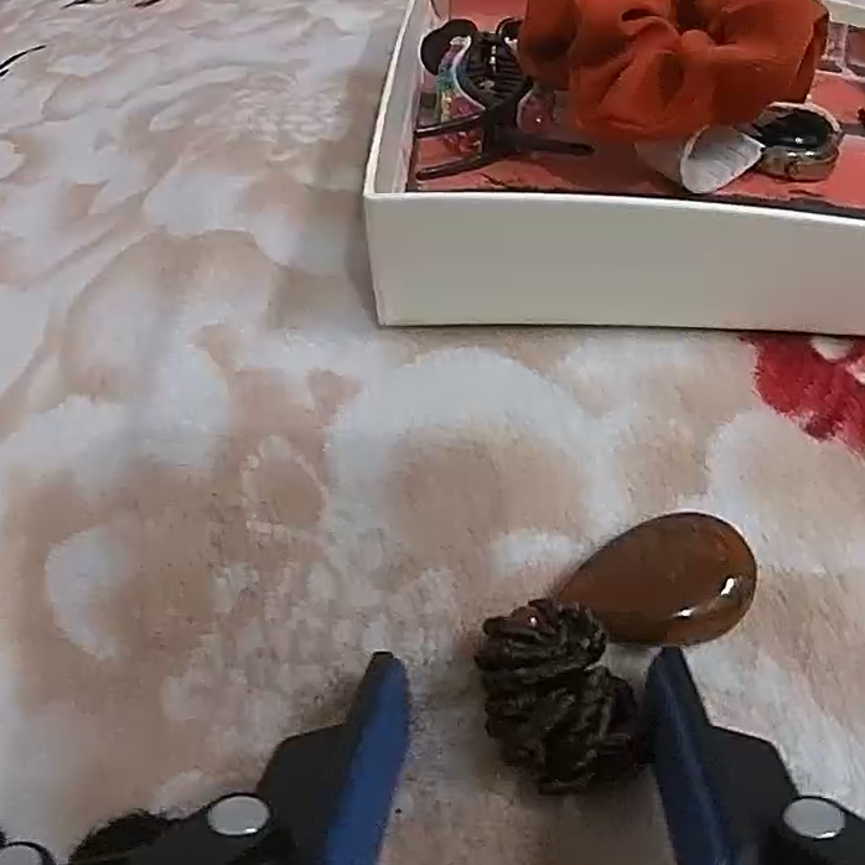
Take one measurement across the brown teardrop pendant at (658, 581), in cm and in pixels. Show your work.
Physical size ≈ 2.4 cm
Endpoints: (622, 533), (704, 642)
Apparent size = √((704 − 622)² + (642 − 533)²) = 136 px
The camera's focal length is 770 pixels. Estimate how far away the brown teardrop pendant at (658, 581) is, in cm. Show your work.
Distance = focal length × physical size / apparent size = 770 × 2.4 / 136 = 13.6 cm
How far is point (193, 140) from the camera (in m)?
0.237
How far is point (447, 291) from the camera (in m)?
0.164
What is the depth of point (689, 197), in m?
0.214
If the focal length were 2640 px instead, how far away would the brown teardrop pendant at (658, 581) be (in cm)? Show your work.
Distance = focal length × physical size / apparent size = 2640 × 2.4 / 136 = 46.6 cm
